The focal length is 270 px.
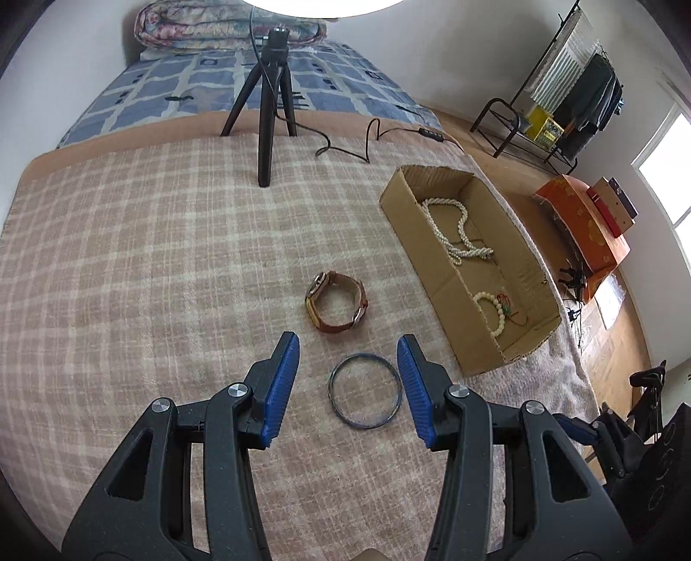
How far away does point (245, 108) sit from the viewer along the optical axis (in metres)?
0.396

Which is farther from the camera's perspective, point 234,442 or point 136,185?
point 136,185

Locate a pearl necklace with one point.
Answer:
(457,232)

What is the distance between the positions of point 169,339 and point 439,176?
0.387 metres

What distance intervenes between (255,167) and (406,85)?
1.703 meters

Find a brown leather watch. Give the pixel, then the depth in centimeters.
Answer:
[337,299], 26.2 centimeters

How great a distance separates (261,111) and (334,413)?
0.334 metres

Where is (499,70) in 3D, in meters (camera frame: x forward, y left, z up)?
(1.376, -1.196, 1.584)

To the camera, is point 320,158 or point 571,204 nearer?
point 320,158

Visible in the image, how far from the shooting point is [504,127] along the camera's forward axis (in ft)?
6.139

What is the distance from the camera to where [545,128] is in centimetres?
144.3

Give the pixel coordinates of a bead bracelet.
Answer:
(496, 311)

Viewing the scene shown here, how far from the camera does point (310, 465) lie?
0.572 feet

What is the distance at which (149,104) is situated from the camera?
0.371 meters

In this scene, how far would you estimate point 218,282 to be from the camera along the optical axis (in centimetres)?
23.2

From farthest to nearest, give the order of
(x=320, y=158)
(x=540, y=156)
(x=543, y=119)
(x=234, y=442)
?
(x=540, y=156)
(x=543, y=119)
(x=320, y=158)
(x=234, y=442)

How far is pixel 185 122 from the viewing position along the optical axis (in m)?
0.336

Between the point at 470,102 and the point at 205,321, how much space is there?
91.38 inches

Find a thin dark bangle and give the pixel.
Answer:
(366, 391)

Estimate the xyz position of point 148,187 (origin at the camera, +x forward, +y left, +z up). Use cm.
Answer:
(25.7, 25.1, 10.7)

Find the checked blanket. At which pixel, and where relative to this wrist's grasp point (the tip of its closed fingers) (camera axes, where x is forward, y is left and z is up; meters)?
[150, 258], offset (0.088, 0.199, 0.049)

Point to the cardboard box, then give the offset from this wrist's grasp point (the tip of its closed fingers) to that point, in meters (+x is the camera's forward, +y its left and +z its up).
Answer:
(436, 276), offset (0.140, -0.095, 0.031)

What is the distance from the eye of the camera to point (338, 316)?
253mm
